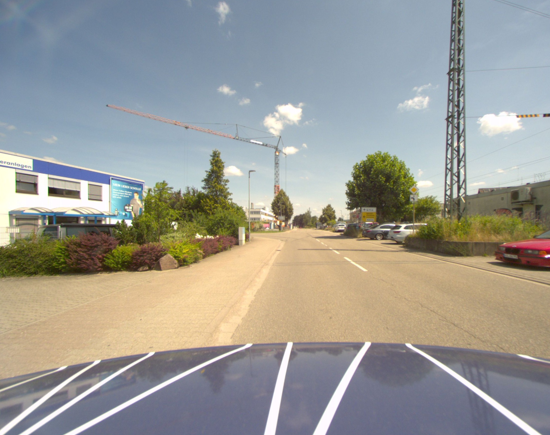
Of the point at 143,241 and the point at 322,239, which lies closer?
the point at 143,241

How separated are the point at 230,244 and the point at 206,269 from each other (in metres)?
6.84

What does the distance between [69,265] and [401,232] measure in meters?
16.7

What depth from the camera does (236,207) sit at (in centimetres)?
2618

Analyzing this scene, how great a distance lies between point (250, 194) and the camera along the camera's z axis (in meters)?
21.3

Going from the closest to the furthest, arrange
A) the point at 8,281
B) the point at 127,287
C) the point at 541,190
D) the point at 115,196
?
the point at 127,287, the point at 8,281, the point at 541,190, the point at 115,196

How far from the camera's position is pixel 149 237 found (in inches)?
530

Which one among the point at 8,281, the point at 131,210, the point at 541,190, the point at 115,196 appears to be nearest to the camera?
the point at 8,281

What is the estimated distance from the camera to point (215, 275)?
25.3 feet

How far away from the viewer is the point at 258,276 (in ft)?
24.6

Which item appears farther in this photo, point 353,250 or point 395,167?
point 395,167

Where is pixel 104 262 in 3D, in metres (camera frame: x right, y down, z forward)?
(-5.81, 1.56, 8.30)

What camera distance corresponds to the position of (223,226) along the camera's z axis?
18087mm

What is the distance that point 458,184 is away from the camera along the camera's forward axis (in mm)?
10739

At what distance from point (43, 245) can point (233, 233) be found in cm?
1046

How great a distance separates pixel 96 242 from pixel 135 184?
682 inches

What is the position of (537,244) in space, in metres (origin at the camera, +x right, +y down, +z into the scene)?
(8.39, 0.87, 6.74)

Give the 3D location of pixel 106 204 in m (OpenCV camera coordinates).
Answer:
(-14.32, -1.10, 20.91)

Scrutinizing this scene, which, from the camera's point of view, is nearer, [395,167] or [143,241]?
[143,241]

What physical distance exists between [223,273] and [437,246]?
9585 millimetres

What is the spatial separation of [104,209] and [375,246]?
878 inches

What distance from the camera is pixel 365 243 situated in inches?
719

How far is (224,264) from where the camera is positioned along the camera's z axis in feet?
31.9
